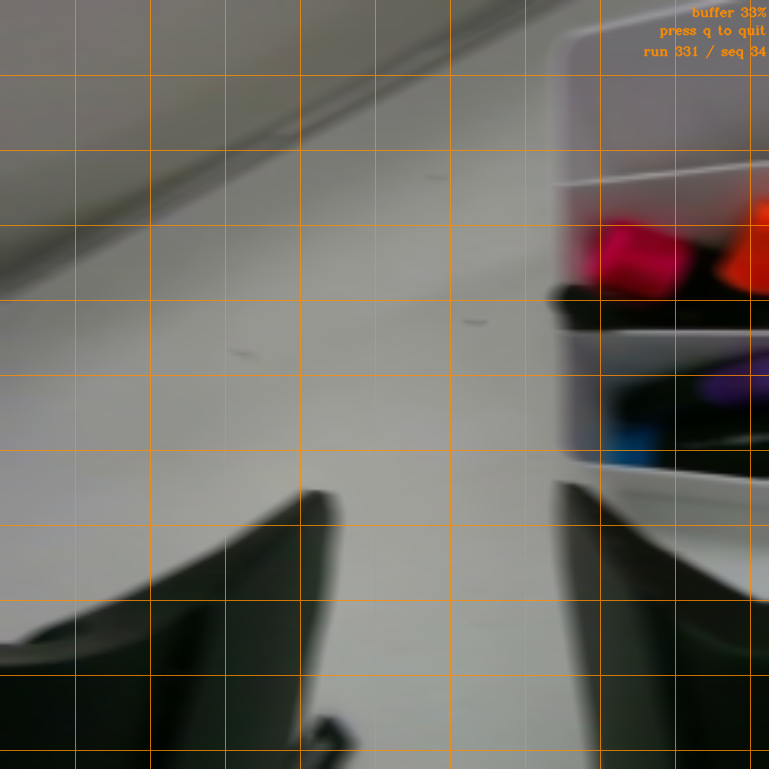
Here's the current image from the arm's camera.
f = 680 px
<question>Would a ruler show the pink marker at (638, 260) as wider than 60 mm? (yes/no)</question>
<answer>No.</answer>
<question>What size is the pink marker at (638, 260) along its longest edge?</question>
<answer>47 mm.</answer>
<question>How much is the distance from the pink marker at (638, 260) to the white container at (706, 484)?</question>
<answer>90 mm.</answer>
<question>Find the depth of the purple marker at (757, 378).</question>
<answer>226 mm.</answer>
